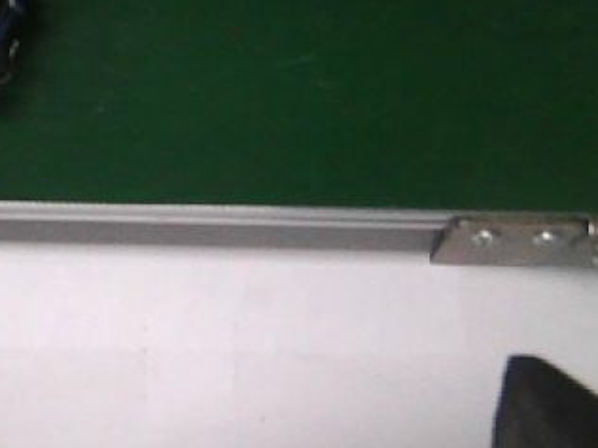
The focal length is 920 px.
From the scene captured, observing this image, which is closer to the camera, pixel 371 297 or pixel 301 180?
pixel 301 180

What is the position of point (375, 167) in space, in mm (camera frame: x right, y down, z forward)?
(21, -16, 256)

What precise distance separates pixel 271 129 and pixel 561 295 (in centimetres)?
12.2

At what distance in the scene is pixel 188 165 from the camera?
25.7cm

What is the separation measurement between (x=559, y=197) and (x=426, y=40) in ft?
0.18

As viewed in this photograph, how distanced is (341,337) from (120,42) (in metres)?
0.12

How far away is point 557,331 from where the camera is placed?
0.32 m

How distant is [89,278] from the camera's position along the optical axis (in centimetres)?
32.5

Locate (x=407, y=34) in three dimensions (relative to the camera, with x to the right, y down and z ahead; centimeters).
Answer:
(3.0, -5.3, 26.2)

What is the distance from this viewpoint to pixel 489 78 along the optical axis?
259mm

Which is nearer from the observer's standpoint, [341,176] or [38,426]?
[341,176]

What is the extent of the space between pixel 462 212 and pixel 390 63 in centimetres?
4.6

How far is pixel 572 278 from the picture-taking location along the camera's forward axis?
1.050 ft

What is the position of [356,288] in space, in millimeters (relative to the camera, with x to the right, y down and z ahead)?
(19, 22, 321)

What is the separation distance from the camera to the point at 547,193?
25.3 cm

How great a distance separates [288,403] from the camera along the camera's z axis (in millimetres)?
315

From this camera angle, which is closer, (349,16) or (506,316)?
(349,16)

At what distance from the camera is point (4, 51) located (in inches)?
10.07

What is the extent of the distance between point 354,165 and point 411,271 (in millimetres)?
77

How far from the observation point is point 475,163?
0.837 feet

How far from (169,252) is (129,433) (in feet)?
0.21
